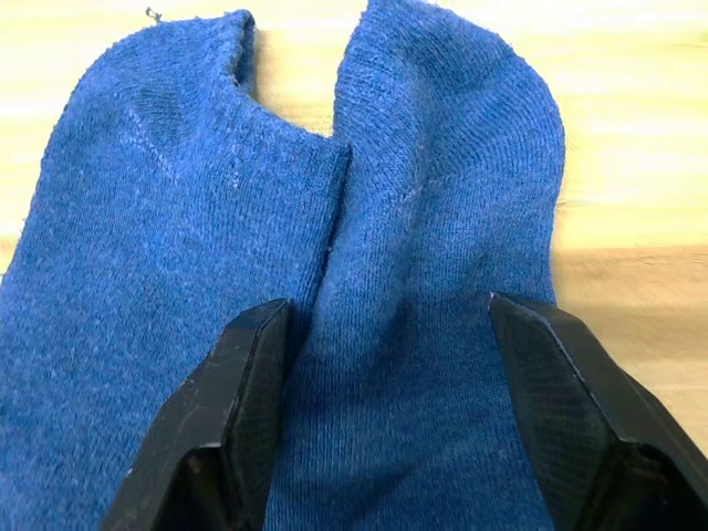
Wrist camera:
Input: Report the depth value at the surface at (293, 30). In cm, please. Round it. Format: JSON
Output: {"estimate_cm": 13}
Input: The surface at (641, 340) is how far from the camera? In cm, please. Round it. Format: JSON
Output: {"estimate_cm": 11}
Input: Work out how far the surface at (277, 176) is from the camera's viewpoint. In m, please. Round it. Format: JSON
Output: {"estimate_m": 0.10}
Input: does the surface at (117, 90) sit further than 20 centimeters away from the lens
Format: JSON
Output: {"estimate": false}
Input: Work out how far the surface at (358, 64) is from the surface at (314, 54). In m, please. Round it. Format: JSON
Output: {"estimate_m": 0.03}
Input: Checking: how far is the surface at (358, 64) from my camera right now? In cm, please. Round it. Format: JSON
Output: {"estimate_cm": 10}
